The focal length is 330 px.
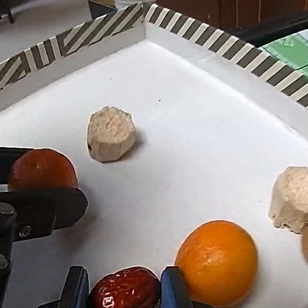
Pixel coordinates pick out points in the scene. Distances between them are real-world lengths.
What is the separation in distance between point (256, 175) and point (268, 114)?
0.052 meters

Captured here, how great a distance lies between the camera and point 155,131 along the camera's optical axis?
7.85 inches

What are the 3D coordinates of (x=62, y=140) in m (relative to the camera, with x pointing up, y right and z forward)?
(0.009, -0.056, 0.198)

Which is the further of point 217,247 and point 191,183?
point 191,183

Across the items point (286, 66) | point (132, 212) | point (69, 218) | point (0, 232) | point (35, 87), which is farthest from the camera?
point (35, 87)

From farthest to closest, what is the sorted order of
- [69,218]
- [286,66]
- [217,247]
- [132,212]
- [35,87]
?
[35,87], [286,66], [132,212], [69,218], [217,247]

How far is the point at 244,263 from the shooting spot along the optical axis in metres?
0.112

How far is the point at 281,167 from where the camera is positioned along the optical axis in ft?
0.581

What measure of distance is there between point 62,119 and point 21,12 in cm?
322.7

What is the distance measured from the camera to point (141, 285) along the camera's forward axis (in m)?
0.114

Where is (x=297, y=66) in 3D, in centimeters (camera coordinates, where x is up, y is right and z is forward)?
(8.0, 12.8, 26.9)

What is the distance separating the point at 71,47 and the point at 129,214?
5.46 inches

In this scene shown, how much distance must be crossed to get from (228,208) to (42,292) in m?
0.098

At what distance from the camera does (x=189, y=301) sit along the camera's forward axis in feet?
0.304

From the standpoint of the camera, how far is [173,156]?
0.186 m

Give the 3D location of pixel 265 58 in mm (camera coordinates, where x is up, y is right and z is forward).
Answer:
(61, 70, 194)

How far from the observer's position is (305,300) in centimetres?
12.4

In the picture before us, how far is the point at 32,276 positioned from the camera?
0.138m

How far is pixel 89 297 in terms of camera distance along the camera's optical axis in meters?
0.112

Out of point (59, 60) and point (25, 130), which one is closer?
point (25, 130)

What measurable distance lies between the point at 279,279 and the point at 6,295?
0.414ft

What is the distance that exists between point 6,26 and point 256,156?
3.021m

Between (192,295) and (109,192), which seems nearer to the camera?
(192,295)
